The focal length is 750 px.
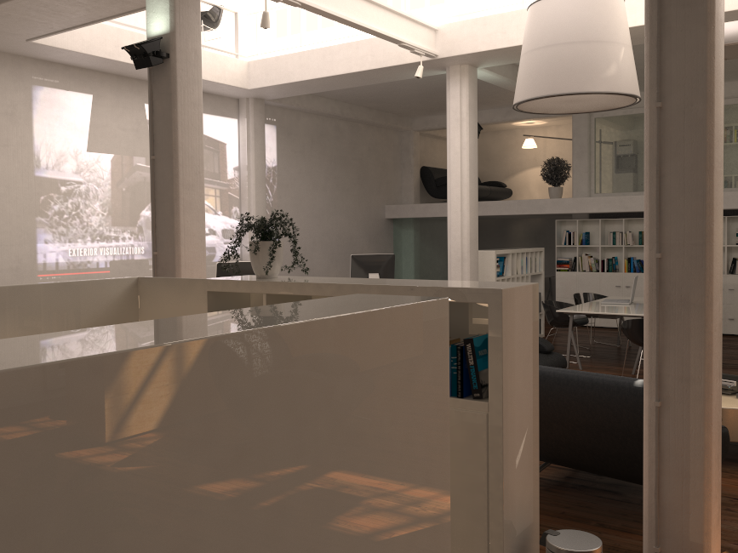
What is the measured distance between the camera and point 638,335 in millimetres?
10746

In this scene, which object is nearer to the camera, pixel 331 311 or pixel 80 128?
pixel 331 311

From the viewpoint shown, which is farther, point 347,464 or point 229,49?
point 229,49

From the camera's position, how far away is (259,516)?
8.33 ft

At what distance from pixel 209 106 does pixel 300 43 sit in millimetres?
2347

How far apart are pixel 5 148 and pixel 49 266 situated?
192 centimetres

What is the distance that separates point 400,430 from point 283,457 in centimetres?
79

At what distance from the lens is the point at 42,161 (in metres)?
11.6

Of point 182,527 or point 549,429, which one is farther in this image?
point 549,429

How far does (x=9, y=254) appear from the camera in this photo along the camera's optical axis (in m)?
11.2

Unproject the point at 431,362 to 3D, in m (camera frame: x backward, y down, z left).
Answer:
(-3.51, 0.40, -0.29)

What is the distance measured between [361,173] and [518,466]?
49.4ft

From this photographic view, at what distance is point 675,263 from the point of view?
15.7 feet

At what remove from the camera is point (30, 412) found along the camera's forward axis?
183 centimetres

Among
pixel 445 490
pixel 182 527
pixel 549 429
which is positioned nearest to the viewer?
pixel 182 527

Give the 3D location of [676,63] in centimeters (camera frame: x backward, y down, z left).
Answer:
(-472, -133, -191)

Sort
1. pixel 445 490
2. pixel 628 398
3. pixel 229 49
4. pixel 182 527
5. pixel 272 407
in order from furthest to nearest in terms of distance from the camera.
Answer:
pixel 229 49 → pixel 628 398 → pixel 445 490 → pixel 272 407 → pixel 182 527

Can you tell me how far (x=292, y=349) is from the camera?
8.75 ft

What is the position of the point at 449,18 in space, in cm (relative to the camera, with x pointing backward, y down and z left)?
(-1186, -407, -127)

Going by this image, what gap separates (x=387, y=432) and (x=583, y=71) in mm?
5817

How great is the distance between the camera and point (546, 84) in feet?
26.2

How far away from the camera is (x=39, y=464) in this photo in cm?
186

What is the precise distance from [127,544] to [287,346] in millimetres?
840
